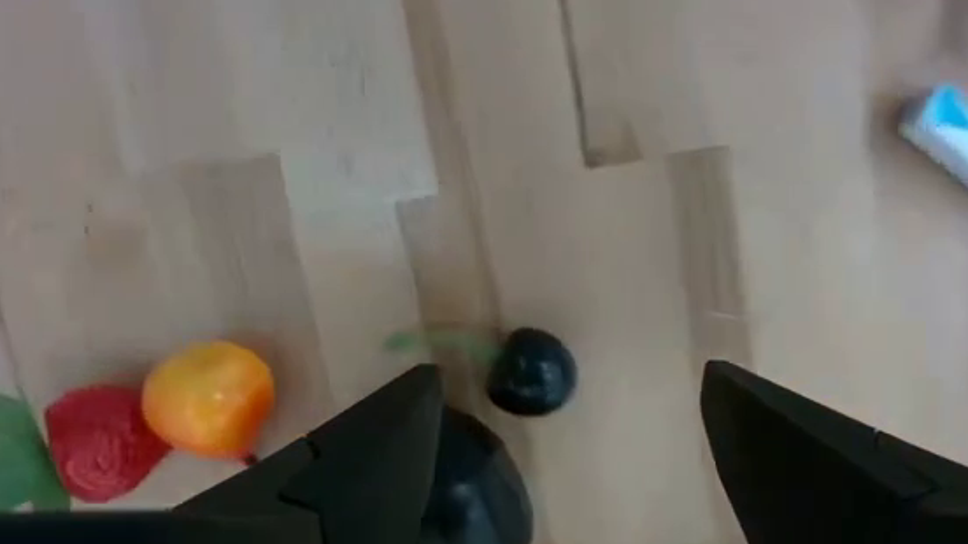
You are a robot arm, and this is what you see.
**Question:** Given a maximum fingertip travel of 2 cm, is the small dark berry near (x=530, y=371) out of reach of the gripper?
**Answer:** Yes

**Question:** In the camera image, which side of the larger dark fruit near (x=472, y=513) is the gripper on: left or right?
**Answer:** right

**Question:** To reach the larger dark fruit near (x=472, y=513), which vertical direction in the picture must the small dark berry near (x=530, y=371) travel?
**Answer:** down

